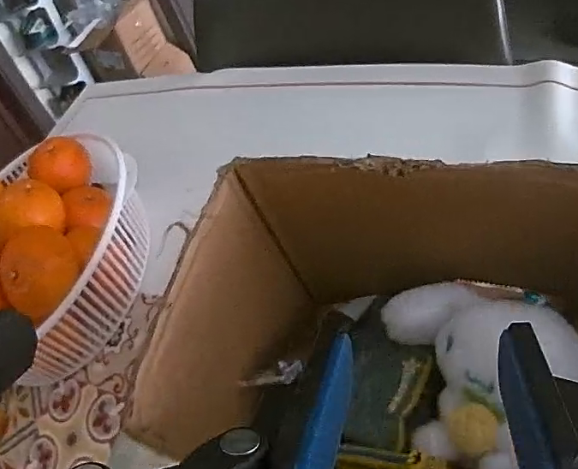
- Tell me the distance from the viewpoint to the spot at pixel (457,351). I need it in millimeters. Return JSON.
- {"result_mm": 234}
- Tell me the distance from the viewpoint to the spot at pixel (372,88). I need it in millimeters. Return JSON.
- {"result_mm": 509}
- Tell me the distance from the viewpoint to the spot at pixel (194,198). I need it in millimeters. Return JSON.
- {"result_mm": 499}
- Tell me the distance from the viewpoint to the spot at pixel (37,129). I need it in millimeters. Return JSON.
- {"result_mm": 1941}
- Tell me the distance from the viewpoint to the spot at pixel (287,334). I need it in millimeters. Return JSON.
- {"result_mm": 338}
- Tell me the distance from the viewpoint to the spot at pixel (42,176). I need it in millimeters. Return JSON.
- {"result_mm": 471}
